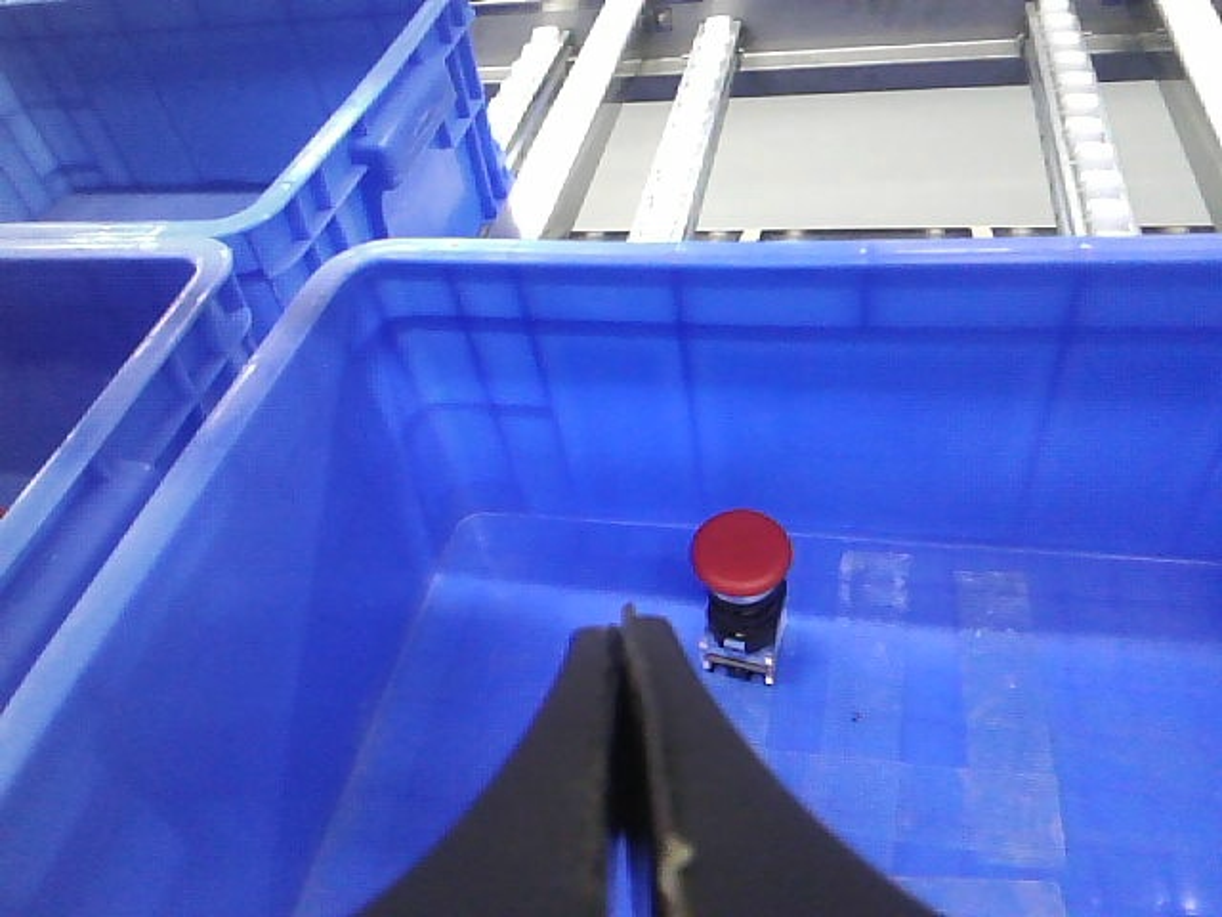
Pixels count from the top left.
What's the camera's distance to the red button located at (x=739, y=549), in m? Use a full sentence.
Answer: Looking through the camera, the red button located at (x=739, y=549) is about 0.354 metres away.
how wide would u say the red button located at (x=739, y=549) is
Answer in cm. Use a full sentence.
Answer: Width-wise, the red button located at (x=739, y=549) comes in at 3.7 centimetres.
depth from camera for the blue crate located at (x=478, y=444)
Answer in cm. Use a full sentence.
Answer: In camera coordinates, the blue crate located at (x=478, y=444) has a depth of 43.9 centimetres.
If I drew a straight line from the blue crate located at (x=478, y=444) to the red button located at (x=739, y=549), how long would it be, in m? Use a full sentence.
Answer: In the real scene, the blue crate located at (x=478, y=444) and the red button located at (x=739, y=549) are separated by 0.146 metres, point to point.
